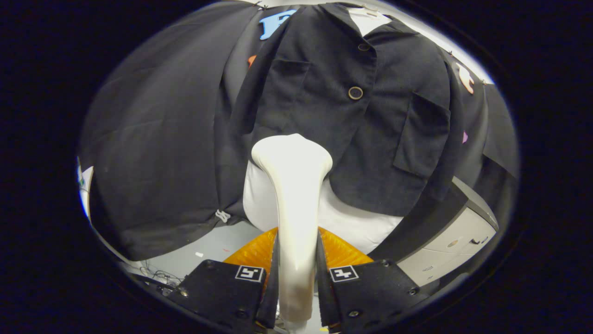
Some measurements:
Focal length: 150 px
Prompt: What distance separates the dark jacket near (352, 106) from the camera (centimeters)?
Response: 19.4 cm.

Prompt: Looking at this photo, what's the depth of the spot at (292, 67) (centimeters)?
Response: 19.0 cm.

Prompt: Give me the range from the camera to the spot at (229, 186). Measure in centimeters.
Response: 84.9 cm.

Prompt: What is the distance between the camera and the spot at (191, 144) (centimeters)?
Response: 57.0 cm.

